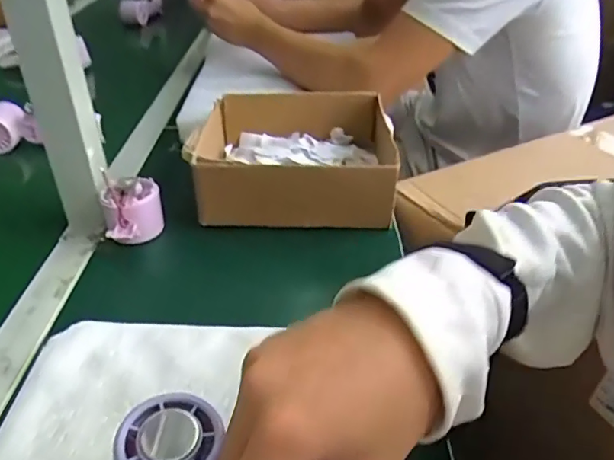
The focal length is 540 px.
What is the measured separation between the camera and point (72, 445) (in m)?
0.331

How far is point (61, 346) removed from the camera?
39.5 cm

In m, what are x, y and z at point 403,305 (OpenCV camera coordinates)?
(0.043, 0.034, 0.245)

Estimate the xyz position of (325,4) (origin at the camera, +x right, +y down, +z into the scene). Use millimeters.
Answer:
(35, -437, 1047)

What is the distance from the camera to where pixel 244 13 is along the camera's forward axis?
32.25 inches

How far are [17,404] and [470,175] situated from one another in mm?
544

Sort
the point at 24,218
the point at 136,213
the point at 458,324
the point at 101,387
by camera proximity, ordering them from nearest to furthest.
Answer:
the point at 458,324 < the point at 101,387 < the point at 136,213 < the point at 24,218

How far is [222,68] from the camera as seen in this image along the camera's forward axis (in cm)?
91.8

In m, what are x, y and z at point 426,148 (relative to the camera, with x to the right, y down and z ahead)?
(0.220, -0.151, 1.002)

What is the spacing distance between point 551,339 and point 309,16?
892 mm

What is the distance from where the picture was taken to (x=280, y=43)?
2.643ft

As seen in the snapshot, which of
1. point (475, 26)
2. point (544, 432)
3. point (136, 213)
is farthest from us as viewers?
point (475, 26)

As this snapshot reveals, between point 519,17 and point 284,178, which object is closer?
point 284,178

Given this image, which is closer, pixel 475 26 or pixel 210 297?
pixel 210 297

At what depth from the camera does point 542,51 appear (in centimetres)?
79.2

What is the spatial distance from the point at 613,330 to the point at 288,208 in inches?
11.85

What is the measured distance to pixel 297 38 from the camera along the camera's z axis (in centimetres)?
78.0

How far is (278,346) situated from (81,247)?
340mm

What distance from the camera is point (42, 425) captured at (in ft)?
1.135

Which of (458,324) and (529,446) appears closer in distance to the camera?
(458,324)

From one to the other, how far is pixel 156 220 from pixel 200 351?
0.587ft

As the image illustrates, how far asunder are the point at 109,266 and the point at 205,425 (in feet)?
0.947

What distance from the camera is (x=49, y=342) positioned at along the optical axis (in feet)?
1.308
